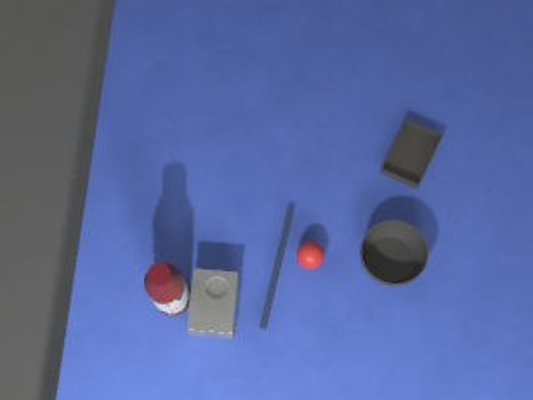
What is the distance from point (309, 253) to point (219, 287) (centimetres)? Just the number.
14
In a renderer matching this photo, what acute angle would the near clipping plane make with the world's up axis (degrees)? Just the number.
70
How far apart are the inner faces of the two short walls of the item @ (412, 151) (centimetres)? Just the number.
9
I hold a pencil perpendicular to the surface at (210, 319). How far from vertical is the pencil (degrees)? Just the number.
0
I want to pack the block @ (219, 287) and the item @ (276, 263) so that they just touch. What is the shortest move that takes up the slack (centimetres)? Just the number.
4
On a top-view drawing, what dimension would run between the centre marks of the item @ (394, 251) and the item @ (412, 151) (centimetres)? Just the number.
17
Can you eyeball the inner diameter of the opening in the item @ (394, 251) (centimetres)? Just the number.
9
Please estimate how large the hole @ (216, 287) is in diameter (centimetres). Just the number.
3
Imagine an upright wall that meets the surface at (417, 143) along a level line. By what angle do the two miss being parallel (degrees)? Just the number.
90
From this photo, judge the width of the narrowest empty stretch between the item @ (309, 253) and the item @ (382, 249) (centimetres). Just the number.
5
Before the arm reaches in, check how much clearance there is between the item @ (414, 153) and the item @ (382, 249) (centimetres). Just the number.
7
